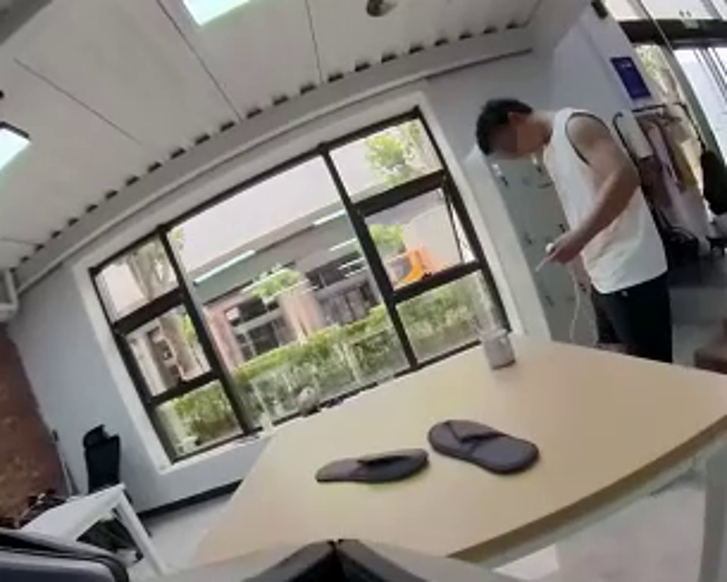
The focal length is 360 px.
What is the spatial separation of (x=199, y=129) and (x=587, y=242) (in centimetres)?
271.1

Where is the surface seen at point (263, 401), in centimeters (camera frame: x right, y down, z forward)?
(-91.2, 99.0, 304.7)

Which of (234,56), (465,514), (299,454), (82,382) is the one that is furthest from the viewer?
(82,382)

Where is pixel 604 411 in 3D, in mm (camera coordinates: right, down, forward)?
(407, 185, 516)

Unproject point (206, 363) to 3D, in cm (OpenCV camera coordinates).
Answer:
(-145.5, 63.9, 306.6)

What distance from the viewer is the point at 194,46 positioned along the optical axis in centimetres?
180.7

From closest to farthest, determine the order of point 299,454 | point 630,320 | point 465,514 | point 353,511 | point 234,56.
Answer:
point 465,514, point 353,511, point 299,454, point 630,320, point 234,56

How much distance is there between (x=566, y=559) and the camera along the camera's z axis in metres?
0.906

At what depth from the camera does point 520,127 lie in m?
1.281

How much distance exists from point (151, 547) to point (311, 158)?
3065mm

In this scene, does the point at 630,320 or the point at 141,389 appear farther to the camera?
the point at 141,389

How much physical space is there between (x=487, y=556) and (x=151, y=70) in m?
2.579

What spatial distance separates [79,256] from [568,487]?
12.451ft

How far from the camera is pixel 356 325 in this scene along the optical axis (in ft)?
10.130

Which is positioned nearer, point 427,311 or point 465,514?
point 465,514

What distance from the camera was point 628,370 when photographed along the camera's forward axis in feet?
2.016

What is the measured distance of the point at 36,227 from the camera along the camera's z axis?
2.422 meters

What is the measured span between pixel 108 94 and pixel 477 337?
326.4 cm

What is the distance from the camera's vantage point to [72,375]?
272.5 centimetres

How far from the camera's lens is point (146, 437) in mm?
2786

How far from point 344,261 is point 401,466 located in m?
2.602

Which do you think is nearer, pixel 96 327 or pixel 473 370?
pixel 473 370

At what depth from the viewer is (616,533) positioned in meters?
0.915
